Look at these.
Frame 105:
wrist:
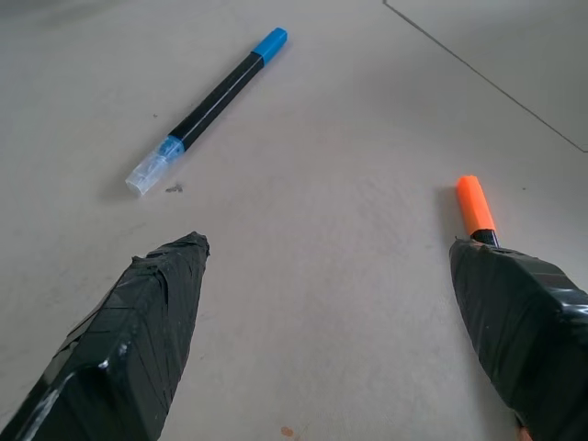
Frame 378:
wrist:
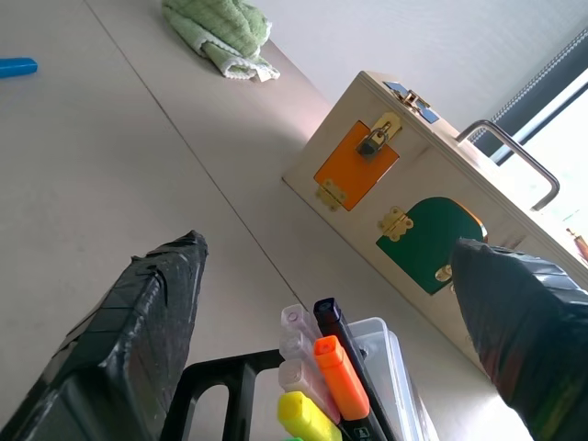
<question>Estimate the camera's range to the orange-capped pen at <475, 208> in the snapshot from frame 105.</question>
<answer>172 millimeters</answer>
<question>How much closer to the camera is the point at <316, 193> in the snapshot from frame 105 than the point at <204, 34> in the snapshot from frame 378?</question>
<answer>250 millimeters</answer>
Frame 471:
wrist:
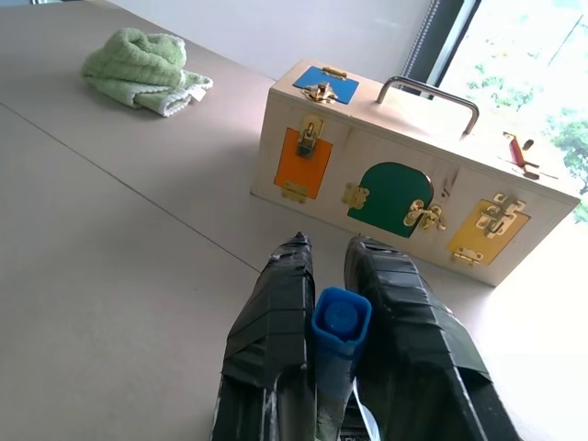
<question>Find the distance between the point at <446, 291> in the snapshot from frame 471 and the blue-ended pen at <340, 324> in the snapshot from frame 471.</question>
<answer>333 millimeters</answer>
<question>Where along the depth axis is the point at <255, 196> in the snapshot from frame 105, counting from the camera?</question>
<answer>175 millimeters</answer>
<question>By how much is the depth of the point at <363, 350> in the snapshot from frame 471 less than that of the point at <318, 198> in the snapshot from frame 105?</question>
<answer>106 millimeters</answer>
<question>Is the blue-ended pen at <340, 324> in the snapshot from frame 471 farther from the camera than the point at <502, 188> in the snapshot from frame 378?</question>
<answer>no</answer>
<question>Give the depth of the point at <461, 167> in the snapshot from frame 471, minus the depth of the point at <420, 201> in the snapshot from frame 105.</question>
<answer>132 millimeters</answer>
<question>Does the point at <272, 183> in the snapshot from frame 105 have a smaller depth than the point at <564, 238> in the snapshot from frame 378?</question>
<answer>yes</answer>
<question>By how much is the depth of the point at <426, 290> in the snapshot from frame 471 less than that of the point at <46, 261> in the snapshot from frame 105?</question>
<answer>84 millimeters</answer>
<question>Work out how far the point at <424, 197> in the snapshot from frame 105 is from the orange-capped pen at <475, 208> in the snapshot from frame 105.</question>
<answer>24 millimeters</answer>
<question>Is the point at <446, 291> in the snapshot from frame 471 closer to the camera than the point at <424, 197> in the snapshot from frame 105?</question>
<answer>no</answer>
